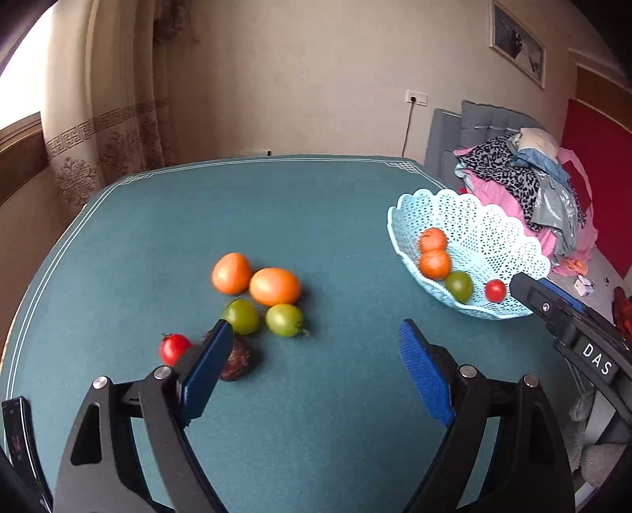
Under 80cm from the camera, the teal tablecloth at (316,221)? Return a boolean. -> true
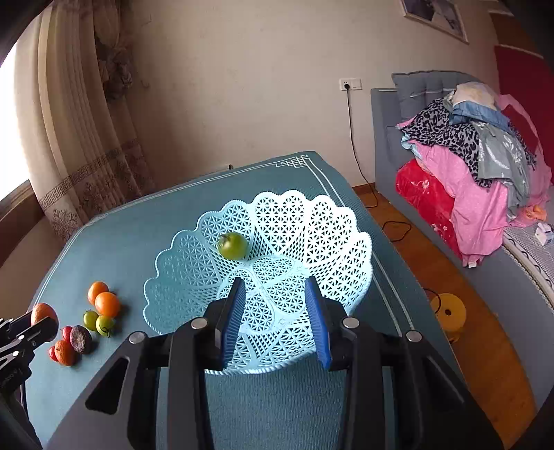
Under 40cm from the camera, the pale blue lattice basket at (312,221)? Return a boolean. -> true
